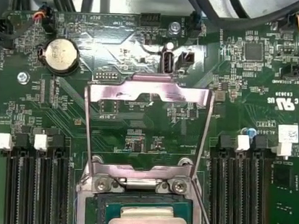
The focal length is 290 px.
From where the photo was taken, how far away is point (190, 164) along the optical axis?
179 mm

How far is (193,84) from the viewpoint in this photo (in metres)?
0.19

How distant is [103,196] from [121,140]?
36 millimetres

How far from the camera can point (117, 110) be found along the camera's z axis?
17.9cm

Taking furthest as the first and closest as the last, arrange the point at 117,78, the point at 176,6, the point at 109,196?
the point at 176,6 → the point at 117,78 → the point at 109,196

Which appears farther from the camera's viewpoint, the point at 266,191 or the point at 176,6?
the point at 176,6

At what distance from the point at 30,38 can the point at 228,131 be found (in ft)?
0.45

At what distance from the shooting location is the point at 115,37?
185mm

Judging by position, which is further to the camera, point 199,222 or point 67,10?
point 67,10

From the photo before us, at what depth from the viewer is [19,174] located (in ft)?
0.54

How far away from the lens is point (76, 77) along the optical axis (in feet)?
0.59

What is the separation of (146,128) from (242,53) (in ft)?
0.26

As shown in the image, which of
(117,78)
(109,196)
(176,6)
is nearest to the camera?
(109,196)

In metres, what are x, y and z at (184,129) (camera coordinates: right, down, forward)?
(0.022, 0.011, 0.182)

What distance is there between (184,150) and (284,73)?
82 mm

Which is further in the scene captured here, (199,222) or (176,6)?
(176,6)

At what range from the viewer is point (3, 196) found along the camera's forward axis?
164 mm

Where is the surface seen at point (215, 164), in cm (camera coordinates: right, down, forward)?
(4.1, 3.3, 17.9)

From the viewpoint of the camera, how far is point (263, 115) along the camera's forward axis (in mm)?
188

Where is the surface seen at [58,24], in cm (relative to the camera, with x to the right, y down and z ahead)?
(-5.8, -5.6, 18.3)

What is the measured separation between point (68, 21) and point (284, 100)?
14.8cm

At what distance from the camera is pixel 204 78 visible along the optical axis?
187 millimetres

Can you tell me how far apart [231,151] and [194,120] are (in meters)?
0.03
